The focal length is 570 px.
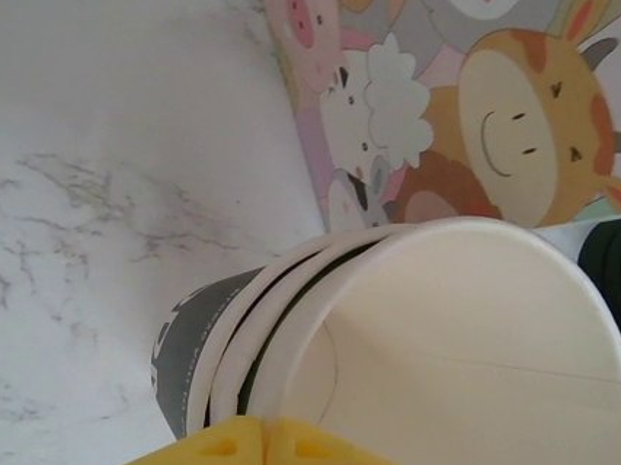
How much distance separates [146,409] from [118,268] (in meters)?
0.06

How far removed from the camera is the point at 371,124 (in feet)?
0.76

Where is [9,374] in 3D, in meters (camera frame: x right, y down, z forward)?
(-0.123, 0.058, 0.219)

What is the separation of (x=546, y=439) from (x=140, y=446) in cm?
17.1

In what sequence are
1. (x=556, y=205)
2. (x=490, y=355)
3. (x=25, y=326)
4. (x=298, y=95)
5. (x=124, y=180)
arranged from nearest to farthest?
(x=490, y=355), (x=556, y=205), (x=25, y=326), (x=124, y=180), (x=298, y=95)

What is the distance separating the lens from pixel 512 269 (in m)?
0.13

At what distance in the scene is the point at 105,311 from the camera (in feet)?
0.78

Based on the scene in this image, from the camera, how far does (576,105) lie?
15.5 centimetres

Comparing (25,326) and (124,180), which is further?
(124,180)

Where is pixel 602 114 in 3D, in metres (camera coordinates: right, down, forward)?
(0.072, -0.029, 0.150)

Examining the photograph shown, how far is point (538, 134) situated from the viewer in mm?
167

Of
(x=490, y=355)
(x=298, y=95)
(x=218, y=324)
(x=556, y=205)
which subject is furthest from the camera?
(x=298, y=95)

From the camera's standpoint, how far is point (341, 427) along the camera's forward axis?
0.17 metres

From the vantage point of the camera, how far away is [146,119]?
0.26 m

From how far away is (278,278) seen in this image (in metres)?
0.12

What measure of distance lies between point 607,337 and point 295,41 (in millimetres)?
190

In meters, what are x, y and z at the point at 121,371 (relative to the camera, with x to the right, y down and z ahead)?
(-0.082, 0.060, 0.238)

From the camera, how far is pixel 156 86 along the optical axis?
0.26 metres

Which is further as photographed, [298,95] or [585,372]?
[298,95]

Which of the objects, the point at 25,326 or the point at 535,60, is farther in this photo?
the point at 25,326

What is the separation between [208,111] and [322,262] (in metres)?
0.17

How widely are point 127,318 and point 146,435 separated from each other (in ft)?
0.17

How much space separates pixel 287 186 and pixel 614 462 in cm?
18.8
